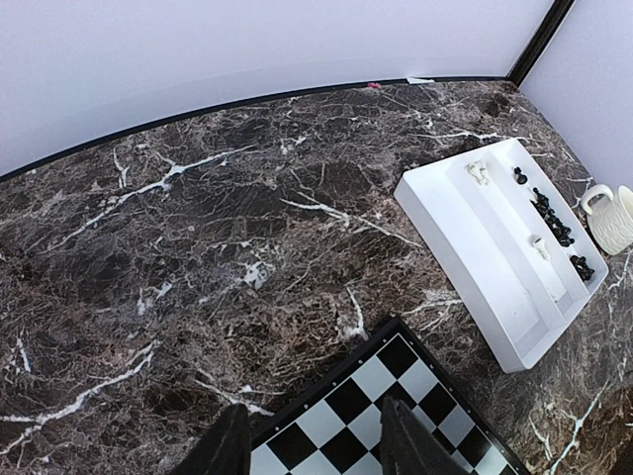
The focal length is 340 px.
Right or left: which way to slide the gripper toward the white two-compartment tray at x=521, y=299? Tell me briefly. Looks like right.
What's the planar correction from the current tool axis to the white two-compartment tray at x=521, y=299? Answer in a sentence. It's 26.4 centimetres right and 13.0 centimetres down in the gripper's frame.
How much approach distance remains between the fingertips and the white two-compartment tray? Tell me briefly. About 24.1 centimetres, forward only.
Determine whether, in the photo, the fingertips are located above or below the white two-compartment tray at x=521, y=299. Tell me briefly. The fingertips appear below the white two-compartment tray at x=521, y=299 in the photo.
